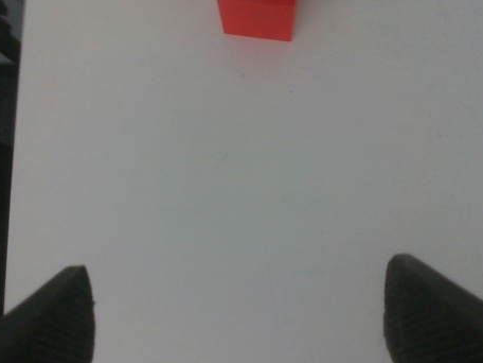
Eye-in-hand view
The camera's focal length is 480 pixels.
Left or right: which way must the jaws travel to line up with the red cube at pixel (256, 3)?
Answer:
Easy: right.
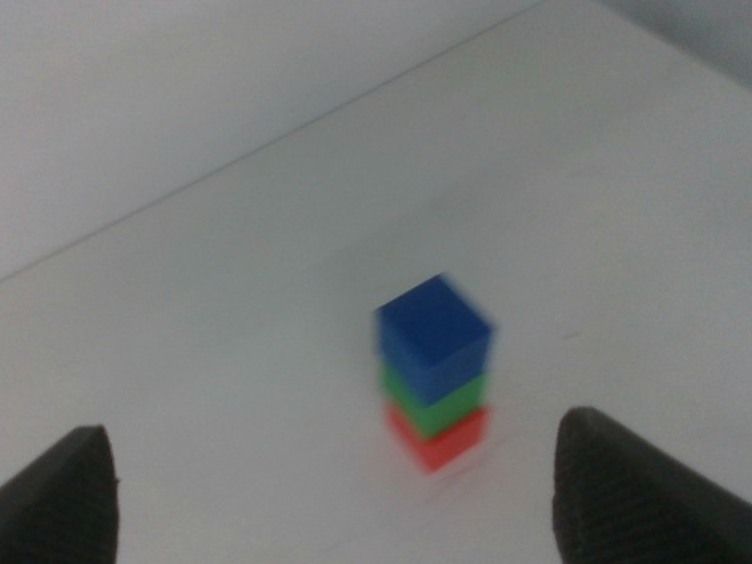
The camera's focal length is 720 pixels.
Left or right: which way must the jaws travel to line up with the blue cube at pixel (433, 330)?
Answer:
Easy: right.
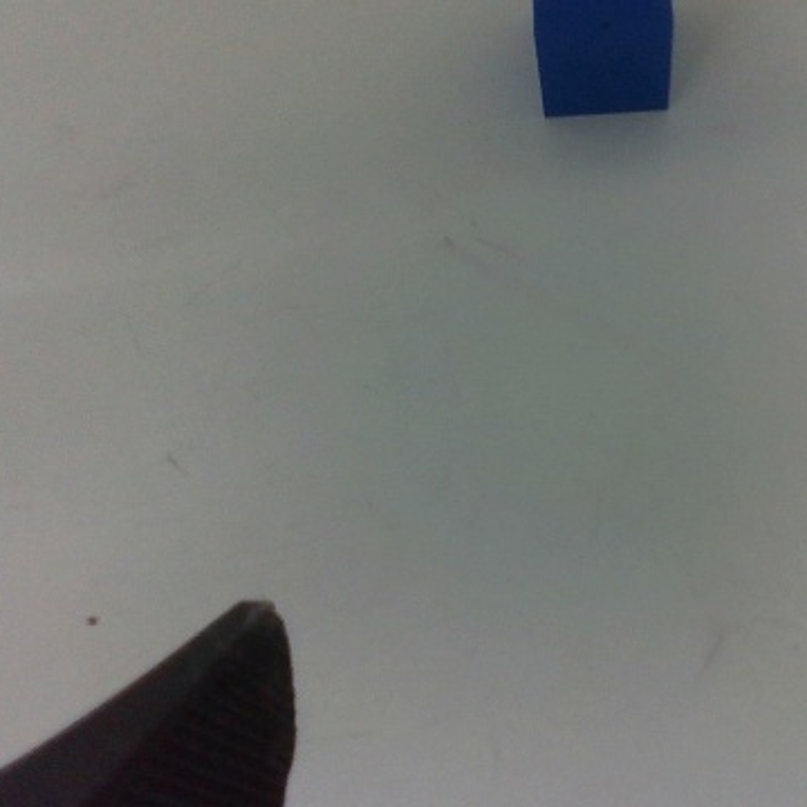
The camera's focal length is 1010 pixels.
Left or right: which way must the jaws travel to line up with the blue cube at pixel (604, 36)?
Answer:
Easy: right.
